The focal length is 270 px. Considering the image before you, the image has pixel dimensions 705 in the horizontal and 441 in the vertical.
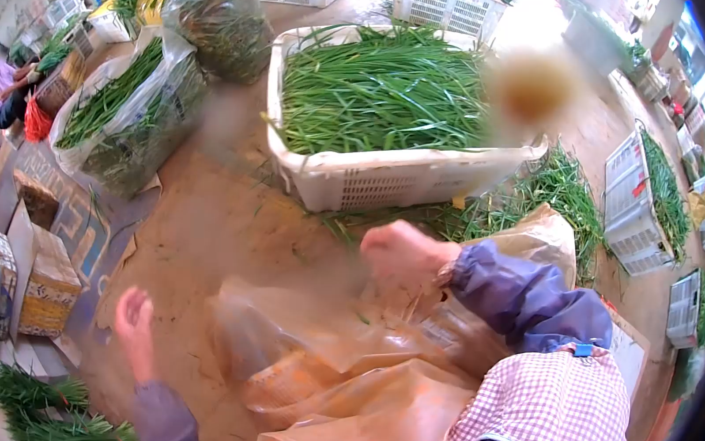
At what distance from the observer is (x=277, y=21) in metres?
1.013

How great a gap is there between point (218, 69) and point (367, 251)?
1045 millimetres

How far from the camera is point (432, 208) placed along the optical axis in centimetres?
83.5

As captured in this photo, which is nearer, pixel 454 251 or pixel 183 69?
pixel 454 251

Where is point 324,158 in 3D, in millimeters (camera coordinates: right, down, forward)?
(-50, -111, 474)

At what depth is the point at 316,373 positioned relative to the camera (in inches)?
13.40

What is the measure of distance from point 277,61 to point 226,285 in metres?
0.525

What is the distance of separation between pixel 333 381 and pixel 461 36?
96.1 cm

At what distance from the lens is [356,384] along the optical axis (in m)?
0.312

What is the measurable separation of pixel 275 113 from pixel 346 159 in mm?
179

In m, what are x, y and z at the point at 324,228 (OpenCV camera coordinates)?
(-0.080, 0.022, 0.772)

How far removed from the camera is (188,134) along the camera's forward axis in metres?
0.819

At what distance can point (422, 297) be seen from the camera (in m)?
0.539

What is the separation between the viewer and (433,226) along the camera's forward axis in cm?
82.7

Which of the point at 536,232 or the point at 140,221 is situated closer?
the point at 536,232

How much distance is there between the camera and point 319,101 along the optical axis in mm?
598

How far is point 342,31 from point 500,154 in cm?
52.2

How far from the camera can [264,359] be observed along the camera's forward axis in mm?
319

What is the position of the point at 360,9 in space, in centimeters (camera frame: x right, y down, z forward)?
(8.3, -125.9, 126.6)

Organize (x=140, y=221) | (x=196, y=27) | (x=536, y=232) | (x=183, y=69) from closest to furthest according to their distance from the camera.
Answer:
(x=536, y=232)
(x=196, y=27)
(x=183, y=69)
(x=140, y=221)

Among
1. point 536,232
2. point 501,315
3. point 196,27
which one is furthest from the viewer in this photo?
point 196,27

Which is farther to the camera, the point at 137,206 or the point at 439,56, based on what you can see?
the point at 137,206

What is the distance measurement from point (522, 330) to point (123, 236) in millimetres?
1142
